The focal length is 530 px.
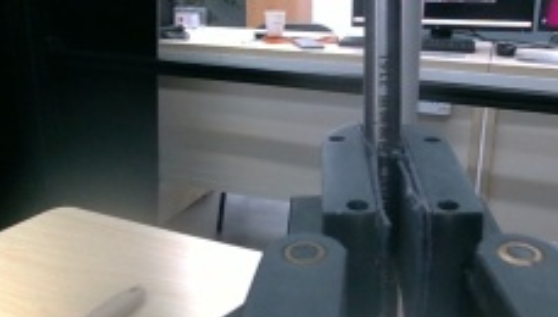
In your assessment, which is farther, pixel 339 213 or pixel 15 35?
pixel 15 35

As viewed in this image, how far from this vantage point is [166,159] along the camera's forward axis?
1.88 metres

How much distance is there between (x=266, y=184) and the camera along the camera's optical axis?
1.73 metres

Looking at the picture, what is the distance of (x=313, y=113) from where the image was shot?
5.198ft

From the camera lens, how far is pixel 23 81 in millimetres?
1483

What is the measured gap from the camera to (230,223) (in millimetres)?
2178

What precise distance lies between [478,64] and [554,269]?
4.567ft

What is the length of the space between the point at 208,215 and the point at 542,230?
1311 mm

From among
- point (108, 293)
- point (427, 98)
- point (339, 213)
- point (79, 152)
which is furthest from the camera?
point (79, 152)

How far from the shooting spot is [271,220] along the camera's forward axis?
85.50 inches

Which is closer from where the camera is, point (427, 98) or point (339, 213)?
point (339, 213)

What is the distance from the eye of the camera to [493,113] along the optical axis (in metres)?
1.39

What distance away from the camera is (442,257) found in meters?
0.07

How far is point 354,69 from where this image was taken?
4.077ft

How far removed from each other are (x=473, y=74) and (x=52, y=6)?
1.11 m

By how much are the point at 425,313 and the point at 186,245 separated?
57.4 centimetres

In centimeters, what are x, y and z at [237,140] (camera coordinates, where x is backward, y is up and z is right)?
(-173.1, 6.1, -12.8)

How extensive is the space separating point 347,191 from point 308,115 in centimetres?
151.8

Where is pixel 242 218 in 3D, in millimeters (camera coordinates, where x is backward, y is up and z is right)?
(-2200, -241, -141)

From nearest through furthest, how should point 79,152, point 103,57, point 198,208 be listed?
1. point 103,57
2. point 79,152
3. point 198,208

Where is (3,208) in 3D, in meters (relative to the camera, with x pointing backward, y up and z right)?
(-1.613, -0.141, -0.786)

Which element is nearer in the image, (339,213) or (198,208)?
(339,213)

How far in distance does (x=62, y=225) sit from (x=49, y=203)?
1003 mm
